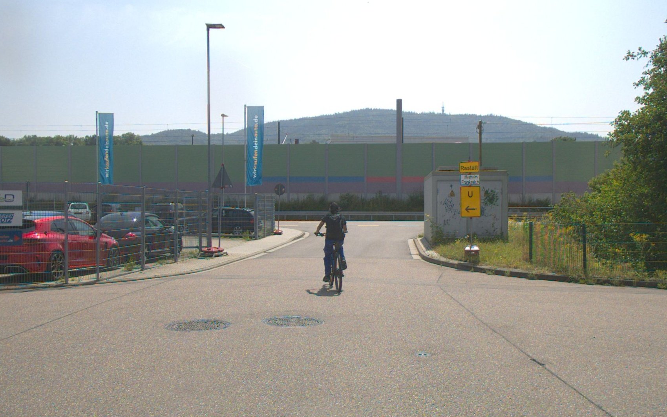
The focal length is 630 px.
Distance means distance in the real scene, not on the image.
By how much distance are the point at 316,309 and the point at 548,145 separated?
53581 millimetres

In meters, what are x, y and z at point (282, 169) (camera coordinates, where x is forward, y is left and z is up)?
(61.83, 5.02, 3.60)

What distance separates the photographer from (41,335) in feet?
24.7

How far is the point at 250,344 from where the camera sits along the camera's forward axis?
7.12 m

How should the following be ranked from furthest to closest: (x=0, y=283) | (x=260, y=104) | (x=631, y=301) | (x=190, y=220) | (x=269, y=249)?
(x=260, y=104) → (x=269, y=249) → (x=190, y=220) → (x=0, y=283) → (x=631, y=301)

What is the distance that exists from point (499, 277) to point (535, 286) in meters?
1.78

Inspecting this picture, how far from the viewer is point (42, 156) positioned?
64.9 meters

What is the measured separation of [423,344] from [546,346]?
1402mm

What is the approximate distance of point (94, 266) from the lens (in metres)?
15.7

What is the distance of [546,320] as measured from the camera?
8.94 meters

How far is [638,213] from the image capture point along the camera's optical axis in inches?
750

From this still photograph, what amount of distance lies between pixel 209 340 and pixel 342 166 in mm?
54077

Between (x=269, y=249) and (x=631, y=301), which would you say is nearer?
(x=631, y=301)

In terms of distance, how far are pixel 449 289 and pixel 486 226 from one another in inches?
528

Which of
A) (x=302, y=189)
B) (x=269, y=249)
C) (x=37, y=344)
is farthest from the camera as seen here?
(x=302, y=189)

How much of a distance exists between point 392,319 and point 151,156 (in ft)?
191

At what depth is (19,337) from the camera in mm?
7474

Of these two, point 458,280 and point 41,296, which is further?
point 458,280

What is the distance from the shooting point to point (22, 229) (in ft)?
43.5

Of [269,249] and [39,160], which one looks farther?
[39,160]

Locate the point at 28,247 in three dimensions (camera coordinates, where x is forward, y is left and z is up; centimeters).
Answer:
(1361, 654, -79)

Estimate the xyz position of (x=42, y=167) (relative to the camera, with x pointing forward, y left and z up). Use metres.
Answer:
(64.93, 29.76, 3.98)

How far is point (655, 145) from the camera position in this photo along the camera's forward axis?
1801 cm
